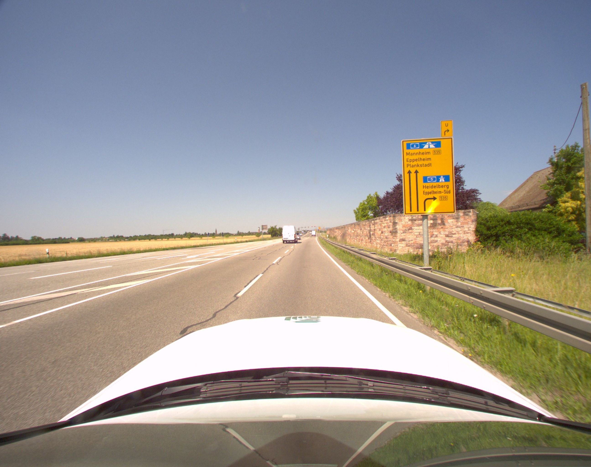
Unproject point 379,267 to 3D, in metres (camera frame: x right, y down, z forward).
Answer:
(2.73, 1.19, 7.55)

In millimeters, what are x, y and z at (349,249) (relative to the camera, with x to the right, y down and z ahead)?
(2854, 955, 12720)

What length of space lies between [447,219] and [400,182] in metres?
5.10

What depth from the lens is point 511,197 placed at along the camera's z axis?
24.1 m

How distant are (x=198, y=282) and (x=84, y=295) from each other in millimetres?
2656

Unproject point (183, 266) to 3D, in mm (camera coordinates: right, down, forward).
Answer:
(-5503, 1598, 10466)

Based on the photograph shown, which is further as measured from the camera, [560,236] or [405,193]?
[560,236]

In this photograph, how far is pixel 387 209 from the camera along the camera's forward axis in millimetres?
19309

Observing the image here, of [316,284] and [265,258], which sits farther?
[265,258]

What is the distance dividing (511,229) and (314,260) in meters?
9.72

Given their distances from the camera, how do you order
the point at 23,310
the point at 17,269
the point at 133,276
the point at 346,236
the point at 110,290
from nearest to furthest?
the point at 23,310, the point at 110,290, the point at 133,276, the point at 17,269, the point at 346,236

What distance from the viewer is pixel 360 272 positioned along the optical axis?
8355mm

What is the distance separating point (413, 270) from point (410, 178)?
4974 millimetres

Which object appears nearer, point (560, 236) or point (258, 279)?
point (258, 279)

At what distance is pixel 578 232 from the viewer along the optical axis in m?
10.5

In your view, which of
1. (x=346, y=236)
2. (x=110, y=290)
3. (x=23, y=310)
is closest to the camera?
(x=23, y=310)

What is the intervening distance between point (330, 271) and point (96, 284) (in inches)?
306

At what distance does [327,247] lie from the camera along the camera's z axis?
74.7 feet

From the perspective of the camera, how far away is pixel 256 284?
6662mm

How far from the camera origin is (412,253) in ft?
37.5

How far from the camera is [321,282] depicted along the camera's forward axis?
6738 mm

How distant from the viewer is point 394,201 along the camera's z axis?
17.7 metres

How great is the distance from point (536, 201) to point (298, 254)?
65.9 feet
